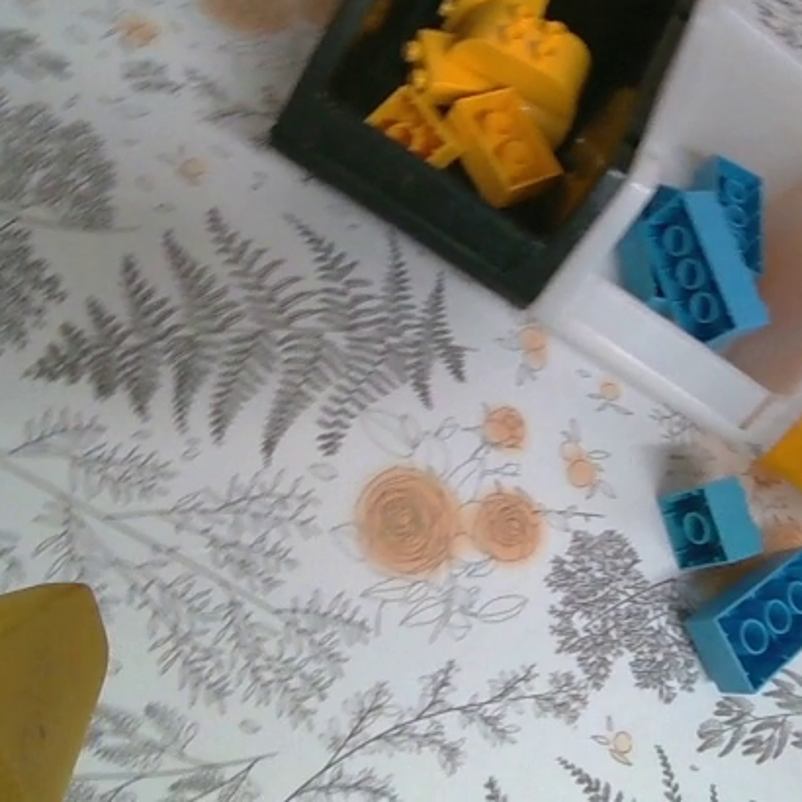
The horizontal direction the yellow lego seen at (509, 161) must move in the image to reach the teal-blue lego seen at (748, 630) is right.
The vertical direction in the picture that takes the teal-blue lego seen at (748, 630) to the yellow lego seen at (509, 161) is up.
